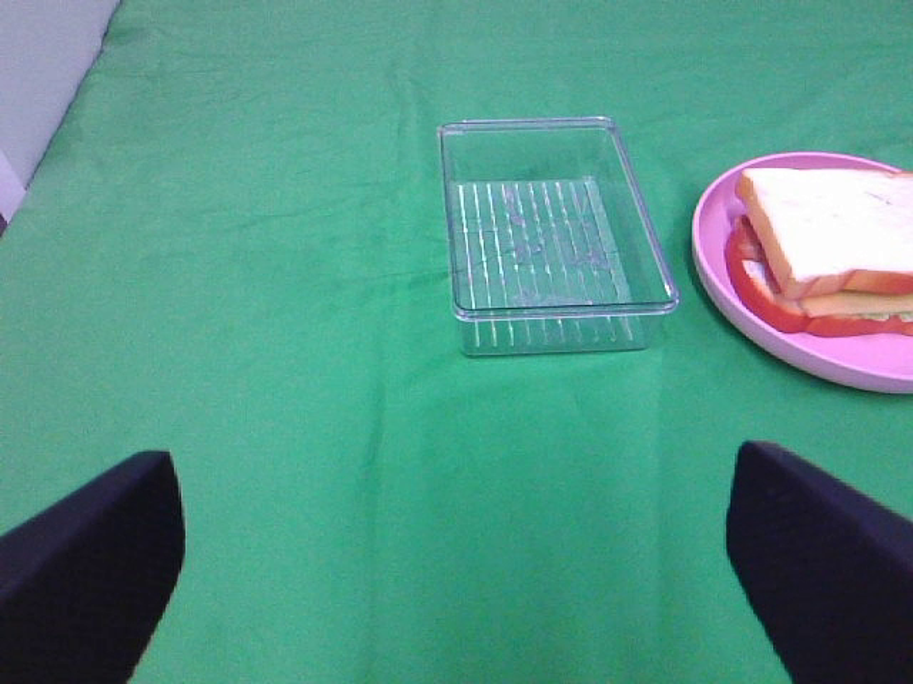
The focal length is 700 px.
What is the projected distance from the fingertips to the plate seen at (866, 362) along the approach direction? A rough figure will do.
About 12 inches along the axis.
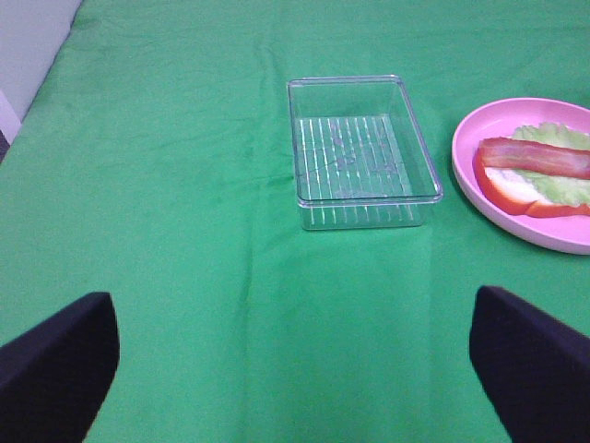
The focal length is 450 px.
What is the projected distance from the fingertips to the plate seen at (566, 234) along the approach direction? A rough figure will do.
About 11 inches along the axis.
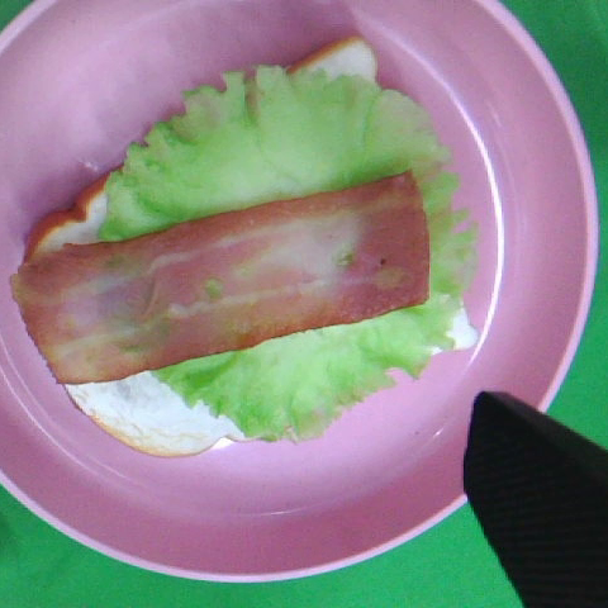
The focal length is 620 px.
What is the projected distance from the fingertips to the pink plate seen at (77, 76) along the approach direction? A rough figure will do.
About 4 inches along the axis.
